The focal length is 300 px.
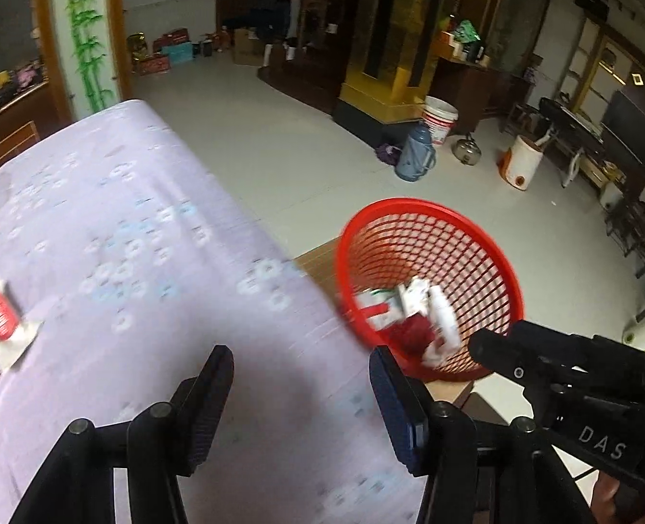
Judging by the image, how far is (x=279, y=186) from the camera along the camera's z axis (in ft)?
5.05

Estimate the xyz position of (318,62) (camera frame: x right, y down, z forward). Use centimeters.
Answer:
(-0.4, -193.8, 240.6)

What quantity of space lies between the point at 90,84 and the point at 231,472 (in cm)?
130.9

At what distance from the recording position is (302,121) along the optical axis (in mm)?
2063

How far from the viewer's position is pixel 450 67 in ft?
5.93

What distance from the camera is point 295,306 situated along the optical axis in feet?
0.82

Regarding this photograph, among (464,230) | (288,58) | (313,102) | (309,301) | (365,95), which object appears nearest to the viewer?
(309,301)

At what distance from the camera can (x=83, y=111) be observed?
0.77 metres

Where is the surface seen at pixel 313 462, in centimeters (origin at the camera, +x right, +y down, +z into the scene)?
(-0.4, 13.9, 17.3)

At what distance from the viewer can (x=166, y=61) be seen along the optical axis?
2.80 m

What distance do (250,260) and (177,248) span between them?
0.263ft

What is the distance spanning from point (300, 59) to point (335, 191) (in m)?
1.96

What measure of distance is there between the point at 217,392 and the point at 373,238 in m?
0.27

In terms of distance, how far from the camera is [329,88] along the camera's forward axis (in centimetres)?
221.6

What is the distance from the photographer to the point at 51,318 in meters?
0.20

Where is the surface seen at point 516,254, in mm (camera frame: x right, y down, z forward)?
(1185, -58, 1527)

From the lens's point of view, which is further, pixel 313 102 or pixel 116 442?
pixel 313 102

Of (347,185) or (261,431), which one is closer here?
(261,431)

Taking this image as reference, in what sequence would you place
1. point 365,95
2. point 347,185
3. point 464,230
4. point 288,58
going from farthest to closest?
point 288,58 > point 365,95 > point 347,185 > point 464,230

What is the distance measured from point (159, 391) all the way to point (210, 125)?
2.15 meters

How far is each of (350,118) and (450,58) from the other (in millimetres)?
870

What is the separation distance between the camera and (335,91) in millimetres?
2181

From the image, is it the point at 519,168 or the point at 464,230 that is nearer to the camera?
the point at 464,230
